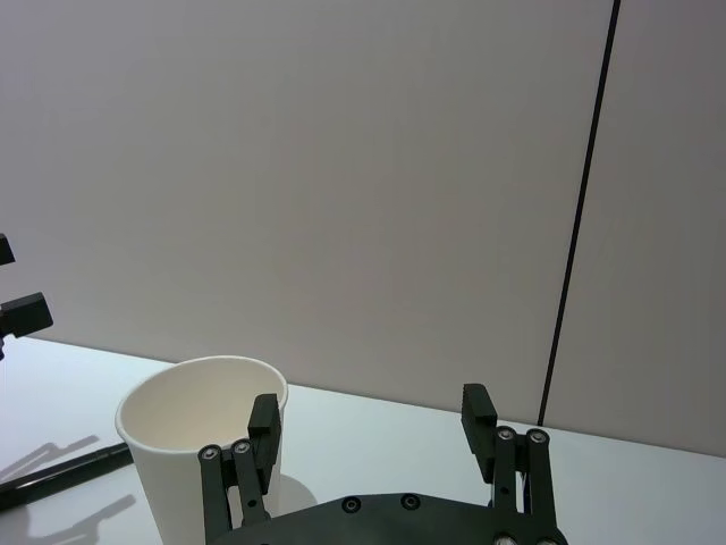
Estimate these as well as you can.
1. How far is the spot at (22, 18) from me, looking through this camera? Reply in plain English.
From the lens, the spot at (22, 18) is about 0.396 m away.
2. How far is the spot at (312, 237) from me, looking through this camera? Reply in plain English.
From the lens, the spot at (312, 237) is about 0.402 m away.
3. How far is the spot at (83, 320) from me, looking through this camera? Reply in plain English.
From the lens, the spot at (83, 320) is about 0.528 m away.
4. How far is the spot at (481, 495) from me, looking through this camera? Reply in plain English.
From the lens, the spot at (481, 495) is about 0.340 m away.
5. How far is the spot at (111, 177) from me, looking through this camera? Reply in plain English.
From the lens, the spot at (111, 177) is about 0.439 m away.
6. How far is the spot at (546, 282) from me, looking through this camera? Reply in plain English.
From the lens, the spot at (546, 282) is about 0.358 m away.
